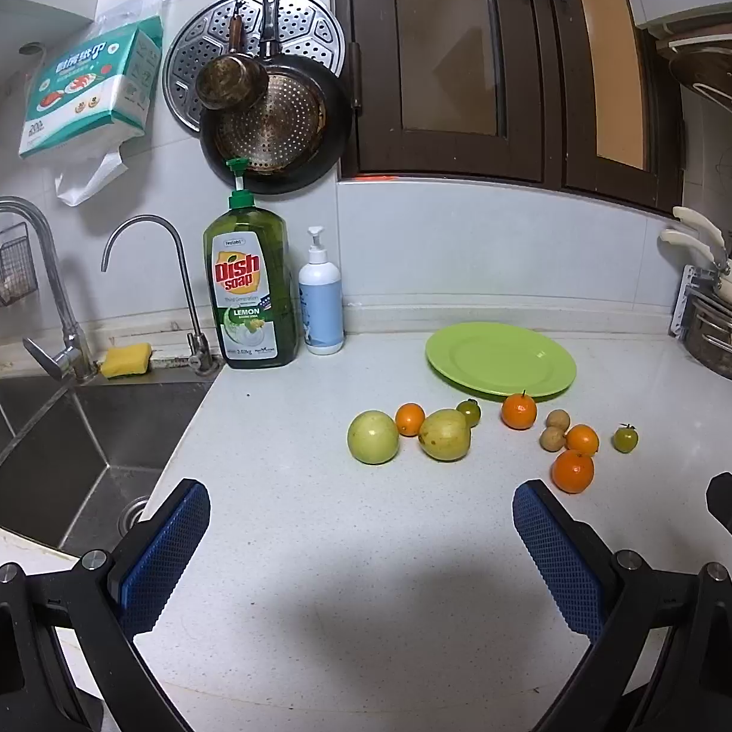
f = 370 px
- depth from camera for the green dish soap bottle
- 42.6 cm
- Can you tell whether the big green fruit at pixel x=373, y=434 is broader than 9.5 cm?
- no
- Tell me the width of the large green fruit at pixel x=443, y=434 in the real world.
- 4.8 cm
